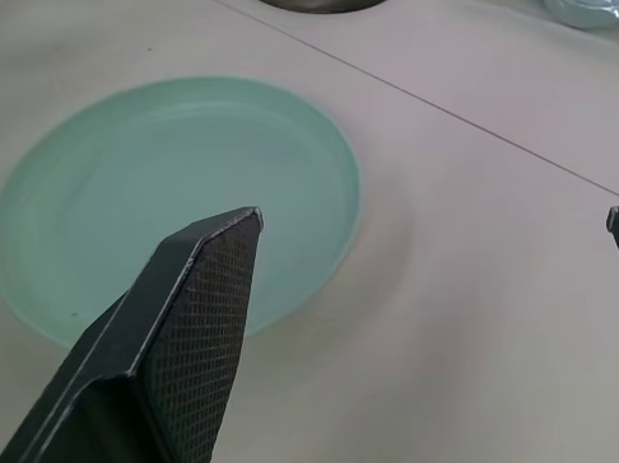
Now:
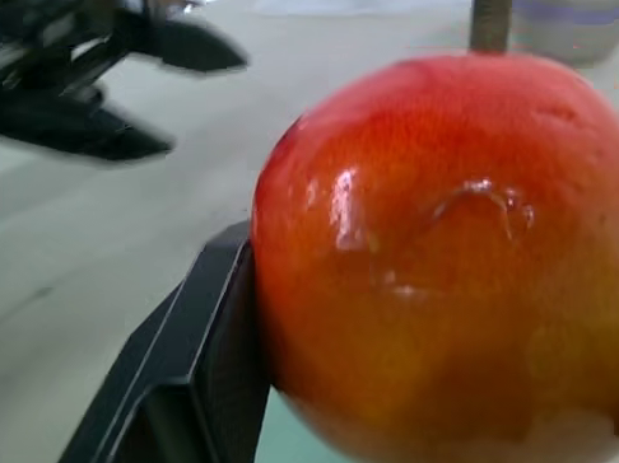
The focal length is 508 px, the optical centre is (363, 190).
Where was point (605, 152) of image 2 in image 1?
out of view
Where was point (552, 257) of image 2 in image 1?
out of view
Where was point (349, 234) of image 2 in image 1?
out of view
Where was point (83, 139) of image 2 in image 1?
out of view
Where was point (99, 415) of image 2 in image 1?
on the gripper
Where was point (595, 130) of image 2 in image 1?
out of view
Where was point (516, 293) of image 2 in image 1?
out of view
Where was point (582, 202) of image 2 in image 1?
out of view
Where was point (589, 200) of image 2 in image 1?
out of view
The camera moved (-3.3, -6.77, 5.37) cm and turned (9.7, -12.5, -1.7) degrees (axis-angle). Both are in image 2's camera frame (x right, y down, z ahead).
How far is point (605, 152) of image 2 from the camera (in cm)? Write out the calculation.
Match in image 1: out of view, so can't triangulate
Depth ≈ 6.7 cm
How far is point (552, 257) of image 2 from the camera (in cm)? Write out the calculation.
Match in image 1: out of view, so can't triangulate
Depth ≈ 6.1 cm
